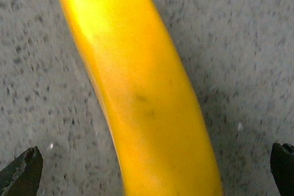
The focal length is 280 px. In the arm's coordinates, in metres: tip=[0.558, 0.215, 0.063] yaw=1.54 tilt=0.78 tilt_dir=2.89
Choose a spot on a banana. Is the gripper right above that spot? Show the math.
Banana: pixel (139, 114)
Where the gripper would land: (147, 152)
Gap right in the picture ≈ -0.007 m
Gap up in the picture ≈ 0.011 m
Picture right, in the arm's axes = (cos(yaw), sin(yaw)) = (cos(1.54), sin(1.54)) = (0.031, 1.000)
Picture up, in the arm's axes = (-sin(yaw), cos(yaw)) = (-1.000, 0.031)
Move = gap right × picture right + gap up × picture up = -0.007 × (0.031, 1.000) + 0.011 × (-1.000, 0.031) = (-0.011, -0.007) m
Goal = tip + move = (0.558, 0.215) + (-0.011, -0.007) = (0.547, 0.208) m
Distance to move = √((-0.011)² + (-0.007)²) = 0.013 m
Lined up (within 0.02 m)? 0.013 < 0.02, so yes
